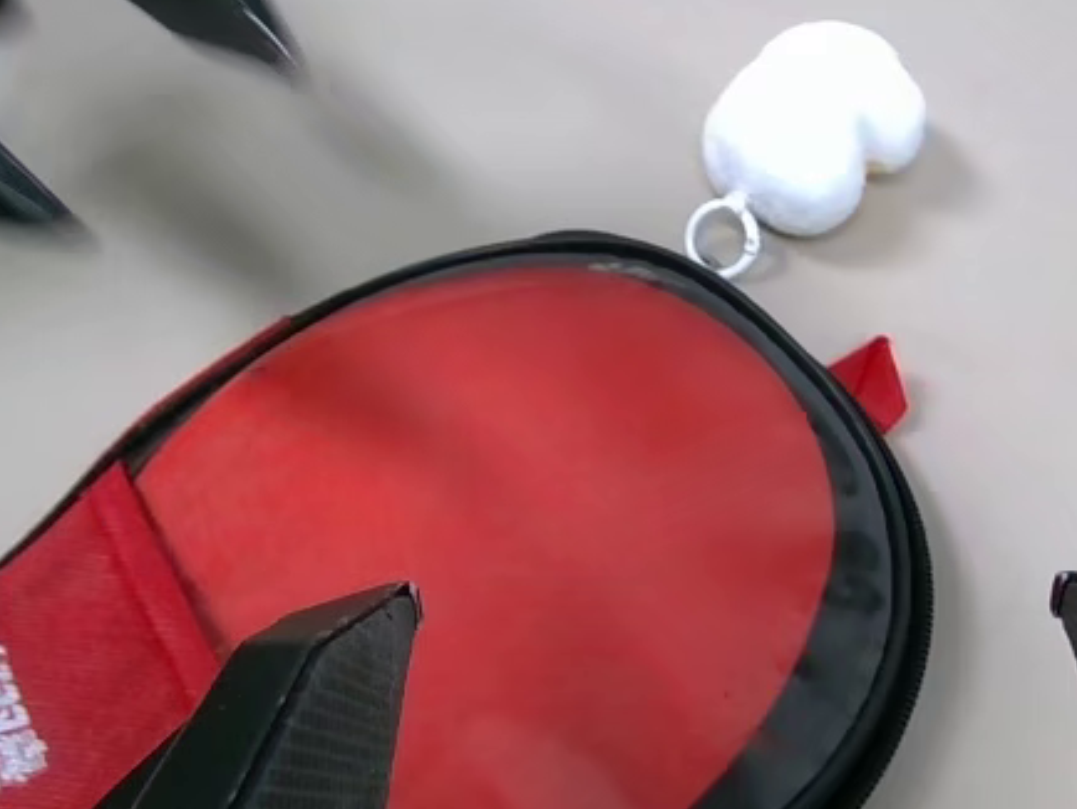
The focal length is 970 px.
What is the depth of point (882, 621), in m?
0.191
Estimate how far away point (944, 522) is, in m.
0.232
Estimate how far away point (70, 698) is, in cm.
19.5
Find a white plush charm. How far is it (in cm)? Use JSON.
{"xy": [827, 110], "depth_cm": 25.3}
